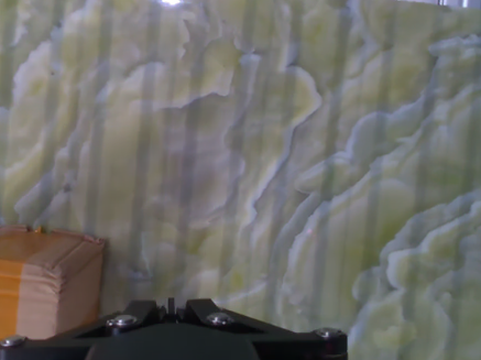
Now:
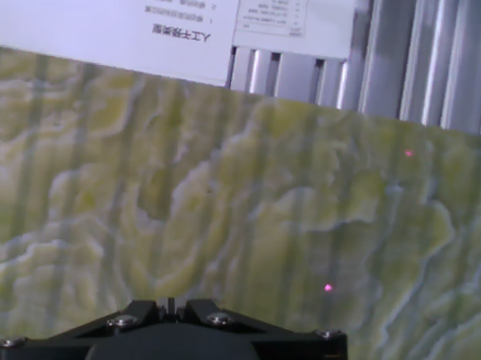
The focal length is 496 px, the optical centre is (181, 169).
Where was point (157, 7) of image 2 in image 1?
out of view
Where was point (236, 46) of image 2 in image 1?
out of view
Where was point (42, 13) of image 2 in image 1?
out of view
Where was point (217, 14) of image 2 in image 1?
out of view
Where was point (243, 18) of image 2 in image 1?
out of view
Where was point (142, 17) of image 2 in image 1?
out of view
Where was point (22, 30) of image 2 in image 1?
out of view
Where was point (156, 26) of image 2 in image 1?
out of view
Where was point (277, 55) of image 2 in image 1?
out of view
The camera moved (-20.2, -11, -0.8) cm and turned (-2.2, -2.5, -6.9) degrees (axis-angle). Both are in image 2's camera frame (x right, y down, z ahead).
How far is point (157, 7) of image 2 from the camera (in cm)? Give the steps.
Match in image 1: out of view, so can't triangulate
Depth by eye ≈ 41.5 cm
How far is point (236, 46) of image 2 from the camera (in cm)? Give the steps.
Match in image 1: out of view, so can't triangulate
Depth by eye ≈ 41.5 cm
